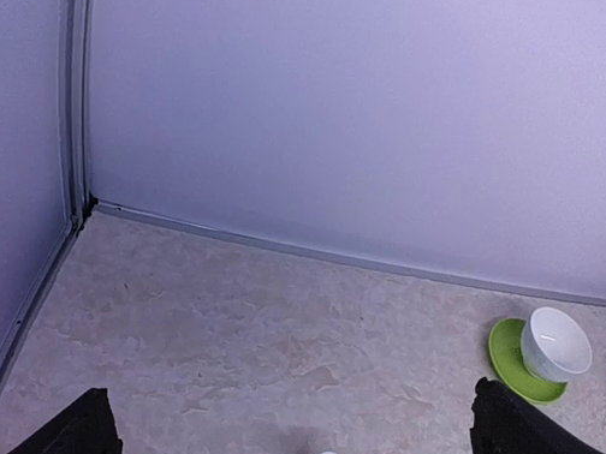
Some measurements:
1. Please compare point (535, 345) and point (179, 407) and say which is nearer to the camera.
point (179, 407)
2. What's the range from the camera to point (557, 414)?
49.3 centimetres
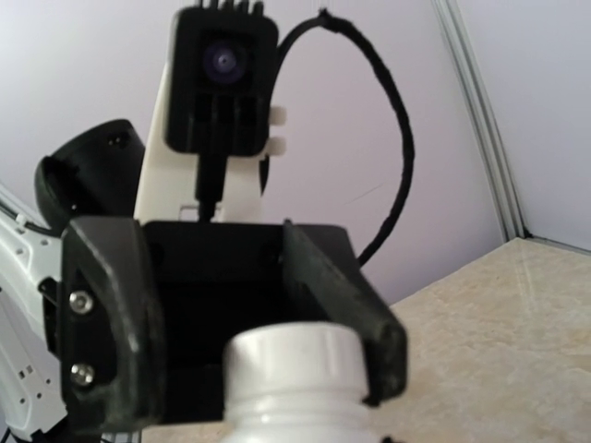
3. Please compare point (158, 108) and point (498, 157) and say which is nearer to the camera.
point (158, 108)
4. What's the range from the camera to point (149, 65)?
65.9 centimetres
